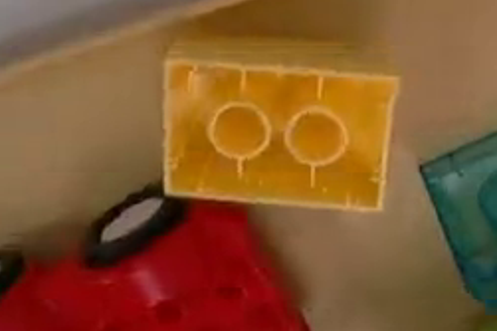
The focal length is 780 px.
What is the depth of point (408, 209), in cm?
19.4
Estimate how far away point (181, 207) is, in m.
0.180
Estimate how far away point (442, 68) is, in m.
0.179
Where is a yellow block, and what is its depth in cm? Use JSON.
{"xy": [280, 125], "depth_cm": 16.5}
